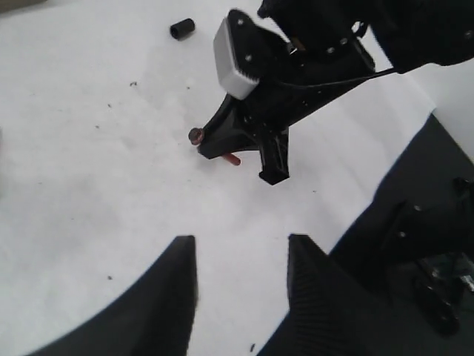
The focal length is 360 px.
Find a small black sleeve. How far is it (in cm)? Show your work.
Location: (182, 28)
Endpoints: (179, 21), (187, 37)
Size in the image = sqrt((187 - 179)**2 + (37 - 21)**2) = 18 px
Physical size ~ 2.5 cm
Depth = focal length * physical size / size in the image = 360 * 2.5 / 18 = 50.0 cm
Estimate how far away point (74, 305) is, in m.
0.305
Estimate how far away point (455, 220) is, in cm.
47.6
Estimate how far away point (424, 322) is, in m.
0.492
